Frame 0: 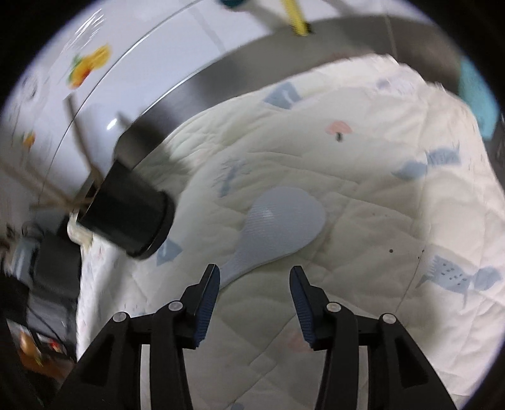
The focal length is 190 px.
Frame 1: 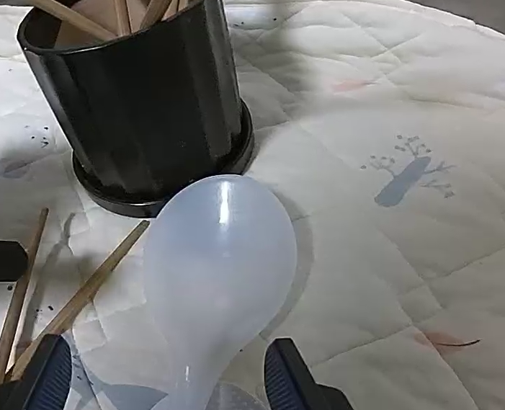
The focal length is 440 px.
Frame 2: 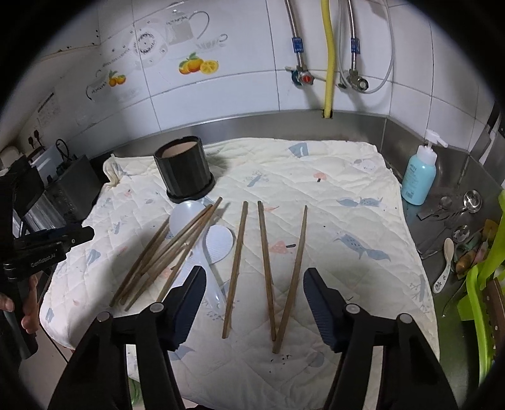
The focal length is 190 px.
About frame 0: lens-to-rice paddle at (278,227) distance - 6.5 inches
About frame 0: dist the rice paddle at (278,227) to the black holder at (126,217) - 6.8 inches
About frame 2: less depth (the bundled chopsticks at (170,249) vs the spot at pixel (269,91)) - The bundled chopsticks at (170,249)
